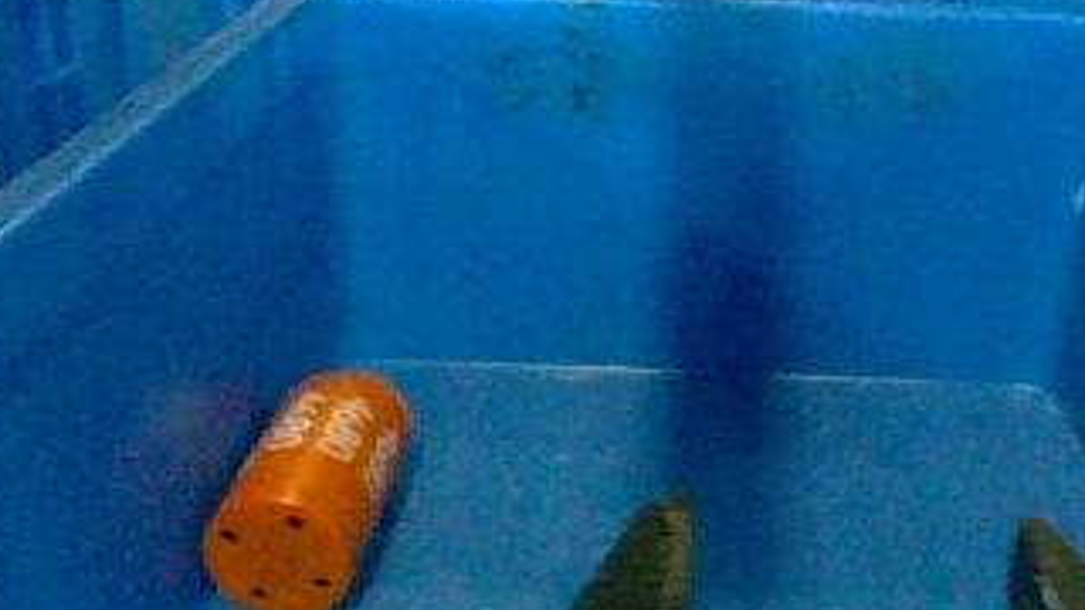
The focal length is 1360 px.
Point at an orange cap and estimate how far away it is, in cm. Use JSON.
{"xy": [296, 516], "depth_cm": 39.5}
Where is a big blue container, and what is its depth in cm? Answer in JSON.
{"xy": [659, 211], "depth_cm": 53.0}
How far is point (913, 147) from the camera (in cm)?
51.8
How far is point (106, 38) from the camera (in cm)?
71.0
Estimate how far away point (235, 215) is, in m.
0.422
